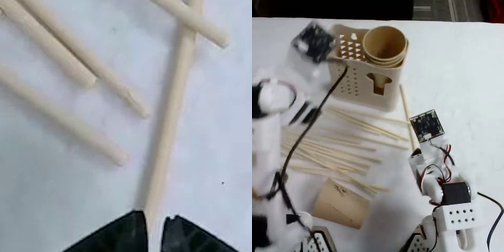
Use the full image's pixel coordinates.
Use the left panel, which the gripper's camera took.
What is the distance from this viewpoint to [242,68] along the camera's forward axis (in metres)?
0.196

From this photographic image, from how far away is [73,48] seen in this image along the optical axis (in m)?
0.192

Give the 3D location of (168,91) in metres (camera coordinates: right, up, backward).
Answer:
(0.015, 0.012, -0.192)

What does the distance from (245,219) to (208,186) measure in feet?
0.057

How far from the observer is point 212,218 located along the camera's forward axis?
0.182 meters

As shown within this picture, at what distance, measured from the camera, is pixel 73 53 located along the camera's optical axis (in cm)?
19.3

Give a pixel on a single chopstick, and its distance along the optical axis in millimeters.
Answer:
(178, 68), 193 millimeters

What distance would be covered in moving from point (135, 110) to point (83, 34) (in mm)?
32

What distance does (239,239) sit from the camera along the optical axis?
0.181 meters

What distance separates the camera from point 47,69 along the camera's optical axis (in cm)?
19.1

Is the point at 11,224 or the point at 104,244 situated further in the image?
the point at 11,224

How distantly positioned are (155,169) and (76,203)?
0.029m

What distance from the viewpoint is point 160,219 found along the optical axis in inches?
7.11

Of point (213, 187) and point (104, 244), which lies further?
point (213, 187)

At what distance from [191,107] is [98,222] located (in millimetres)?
51

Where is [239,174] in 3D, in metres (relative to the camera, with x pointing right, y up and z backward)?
(0.040, -0.017, -0.187)

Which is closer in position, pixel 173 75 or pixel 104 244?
pixel 104 244

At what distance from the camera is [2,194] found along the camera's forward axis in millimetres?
179
